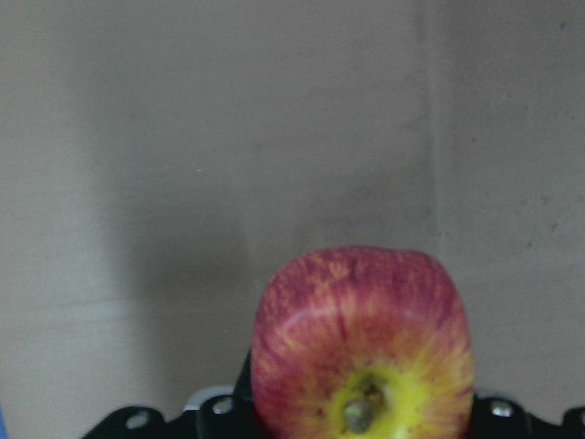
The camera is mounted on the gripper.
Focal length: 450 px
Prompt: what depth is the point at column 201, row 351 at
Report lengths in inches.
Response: 8.1 inches.

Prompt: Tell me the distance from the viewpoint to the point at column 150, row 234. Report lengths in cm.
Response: 19.7 centimeters.

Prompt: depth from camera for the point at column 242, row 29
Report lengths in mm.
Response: 184 millimeters.

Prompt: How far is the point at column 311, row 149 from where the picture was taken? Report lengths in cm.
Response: 19.1 centimeters.

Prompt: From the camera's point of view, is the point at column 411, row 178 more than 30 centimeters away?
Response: No.

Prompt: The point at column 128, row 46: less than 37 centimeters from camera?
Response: Yes.

